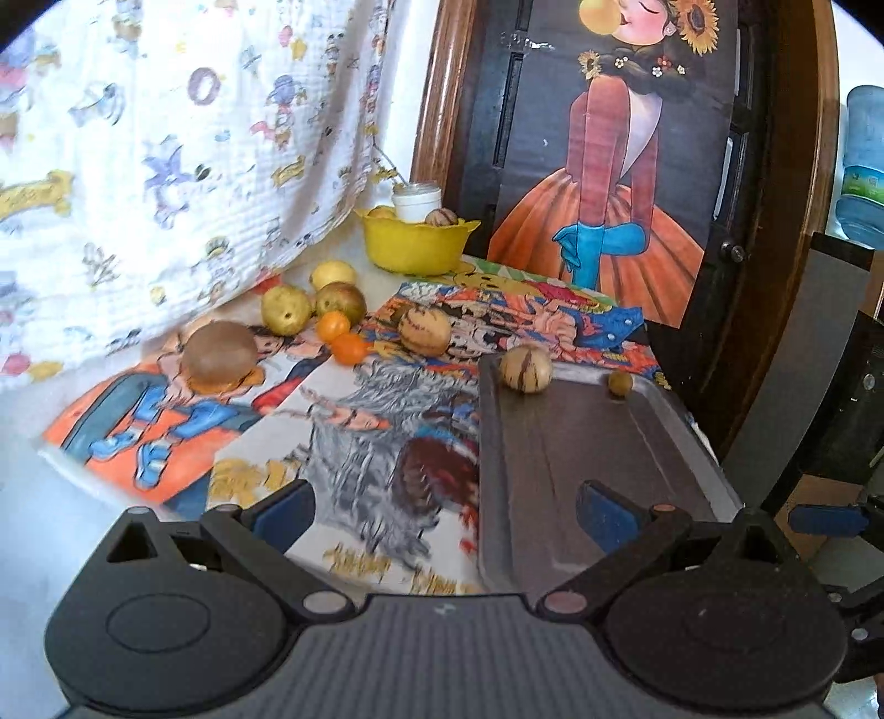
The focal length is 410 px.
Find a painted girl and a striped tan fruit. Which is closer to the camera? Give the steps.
Painted girl: pixel (590, 230), depth: about 96.2 cm
Striped tan fruit: pixel (526, 368), depth: about 36.2 cm
Comparison: 36.2 < 96.2
Closer: striped tan fruit
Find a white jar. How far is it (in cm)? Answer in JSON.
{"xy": [415, 201], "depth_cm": 61.5}
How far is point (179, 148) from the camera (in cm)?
22.8
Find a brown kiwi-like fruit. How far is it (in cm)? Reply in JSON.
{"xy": [219, 355], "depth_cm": 28.7}
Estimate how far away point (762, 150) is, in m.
0.760
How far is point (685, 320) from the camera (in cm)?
103.2
